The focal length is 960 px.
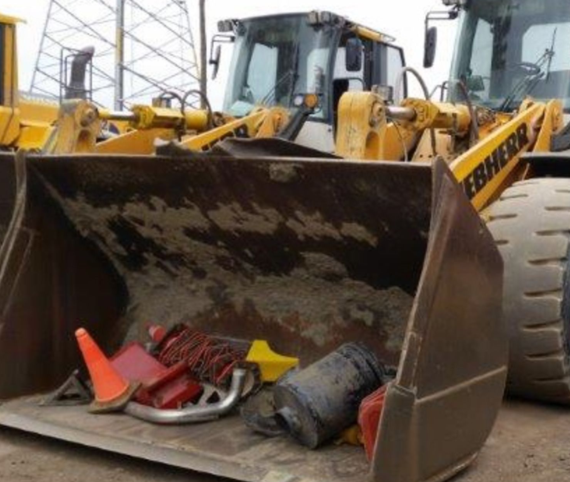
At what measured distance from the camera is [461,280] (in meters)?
3.56

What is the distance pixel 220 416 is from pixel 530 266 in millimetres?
1651

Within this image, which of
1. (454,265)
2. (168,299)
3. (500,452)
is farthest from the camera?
(168,299)

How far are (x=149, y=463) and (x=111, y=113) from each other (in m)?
4.51

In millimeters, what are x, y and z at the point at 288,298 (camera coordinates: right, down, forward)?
(15, 282, 4715)

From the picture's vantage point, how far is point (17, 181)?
4.73 metres

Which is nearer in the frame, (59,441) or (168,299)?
(59,441)

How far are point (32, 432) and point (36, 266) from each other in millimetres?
854

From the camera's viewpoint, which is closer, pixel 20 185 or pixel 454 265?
pixel 454 265

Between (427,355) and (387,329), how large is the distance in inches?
40.4

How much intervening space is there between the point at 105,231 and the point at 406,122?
6.16ft

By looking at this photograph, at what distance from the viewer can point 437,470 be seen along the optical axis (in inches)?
141

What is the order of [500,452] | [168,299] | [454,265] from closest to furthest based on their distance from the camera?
[454,265] < [500,452] < [168,299]

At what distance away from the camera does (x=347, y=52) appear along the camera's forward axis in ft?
26.6

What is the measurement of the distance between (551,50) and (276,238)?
280 cm

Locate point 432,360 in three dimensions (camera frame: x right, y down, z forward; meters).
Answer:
(0.53, 0.43, 3.45)

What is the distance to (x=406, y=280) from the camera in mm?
4326

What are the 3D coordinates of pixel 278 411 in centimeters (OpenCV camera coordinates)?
(-3, 70, 394)

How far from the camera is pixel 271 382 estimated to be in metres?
4.53

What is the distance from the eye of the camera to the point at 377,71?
376 inches

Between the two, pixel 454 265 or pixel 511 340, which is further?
pixel 511 340

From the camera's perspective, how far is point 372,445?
3.55 metres

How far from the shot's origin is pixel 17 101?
28.7ft
